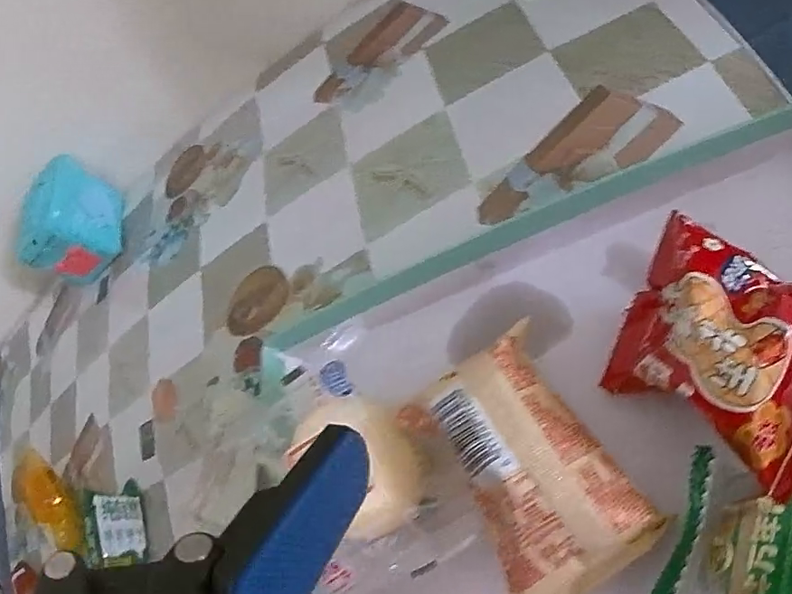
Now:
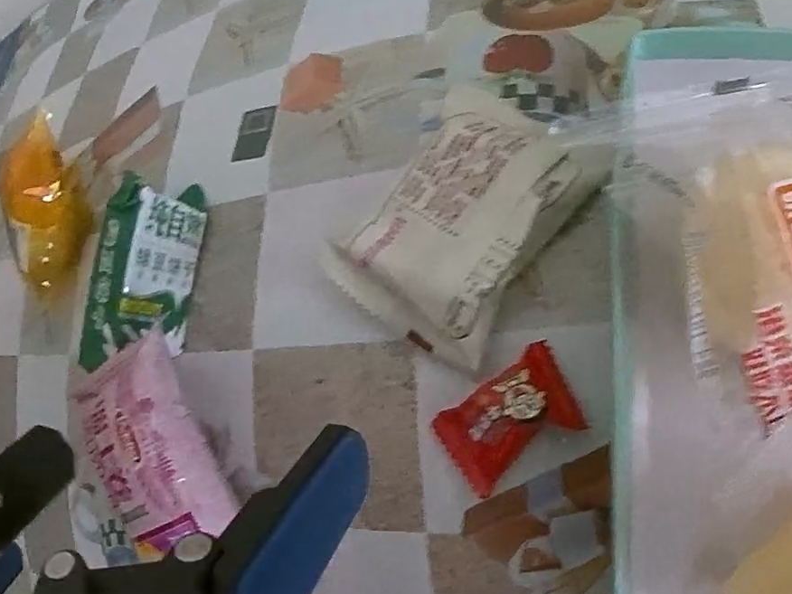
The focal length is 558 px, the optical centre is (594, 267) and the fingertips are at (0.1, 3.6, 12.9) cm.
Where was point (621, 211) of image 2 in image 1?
[272, 470]
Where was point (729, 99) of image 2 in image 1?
[289, 388]
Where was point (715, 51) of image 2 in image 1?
[315, 330]
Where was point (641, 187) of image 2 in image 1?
[270, 456]
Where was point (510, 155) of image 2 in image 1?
[239, 440]
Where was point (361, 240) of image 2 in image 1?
[193, 506]
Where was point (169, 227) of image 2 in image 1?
[118, 513]
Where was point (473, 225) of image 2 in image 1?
[231, 486]
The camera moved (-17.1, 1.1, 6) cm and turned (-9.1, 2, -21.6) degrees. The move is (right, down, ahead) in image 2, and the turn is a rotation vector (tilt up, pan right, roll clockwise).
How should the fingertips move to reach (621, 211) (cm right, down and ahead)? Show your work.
In image 1: (272, 470)
Lens distortion: too large to triangulate
Depth by eye ≈ 14.4 cm
Right of the camera = (x - centre x) * depth / focal length = (621 - 594) * 14.4 / 558 = 0.7 cm
Down from the camera = (y - centre y) * depth / focal length = (211 - 267) * 14.4 / 558 = -1.4 cm
Offset = (right, down, depth) - fingertips = (0.7, -1.4, 14.4) - (0.1, 3.6, 12.9) = (0.6, -5.0, 1.5) cm
Is that point where the fingertips would close? no
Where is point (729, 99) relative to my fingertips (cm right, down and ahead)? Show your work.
In image 1: (289, 388)
Lens distortion: too large to triangulate
Depth by eye ≈ 13.8 cm
Right of the camera ≈ 3.5 cm
Down from the camera ≈ -4.4 cm
Offset = (right, down, depth) - fingertips = (3.5, -4.4, 13.8) - (0.1, 3.6, 12.9) = (3.4, -8.0, 0.9) cm
Is that point where the fingertips would close? no
